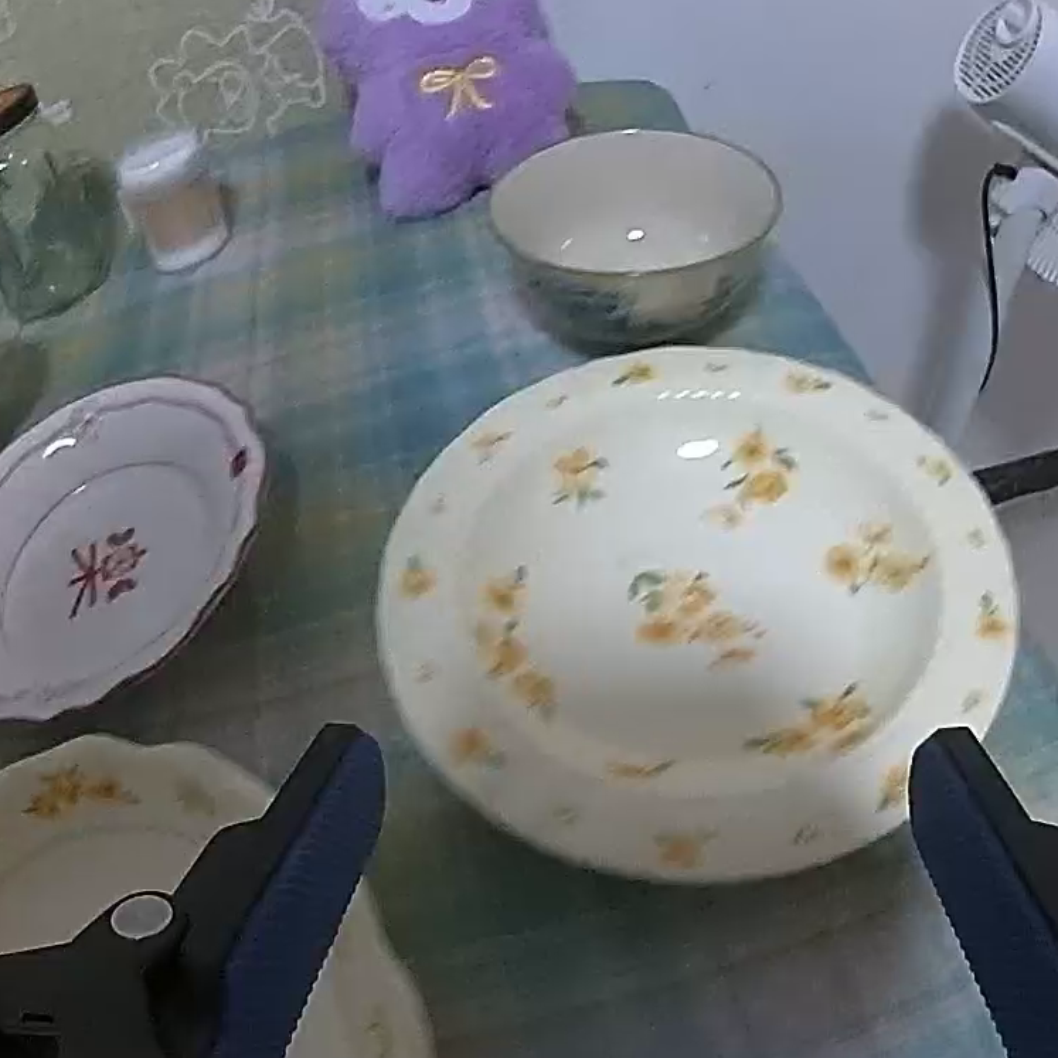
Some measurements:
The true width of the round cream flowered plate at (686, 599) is 0.202m.
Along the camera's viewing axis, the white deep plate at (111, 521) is 0.331m out.
